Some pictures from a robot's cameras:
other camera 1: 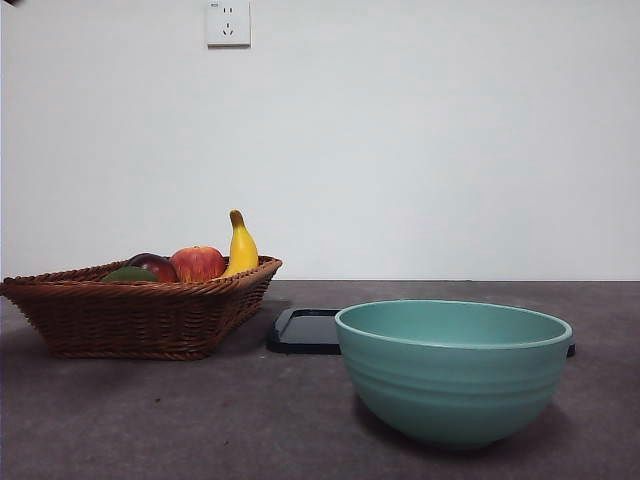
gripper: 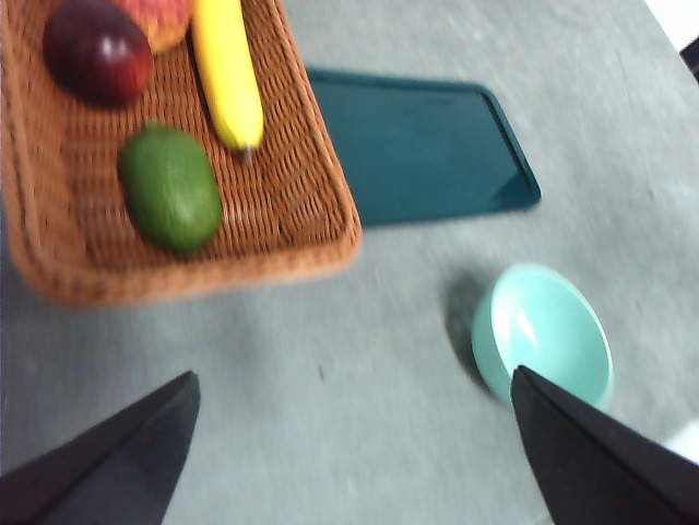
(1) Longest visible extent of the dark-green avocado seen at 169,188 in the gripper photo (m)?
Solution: I'd put the dark-green avocado seen at 169,188 in the gripper photo at 0.084 m.
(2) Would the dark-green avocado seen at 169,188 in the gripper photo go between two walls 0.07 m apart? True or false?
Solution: true
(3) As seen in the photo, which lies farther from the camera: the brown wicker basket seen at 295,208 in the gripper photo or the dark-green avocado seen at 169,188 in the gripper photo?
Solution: I think the brown wicker basket.
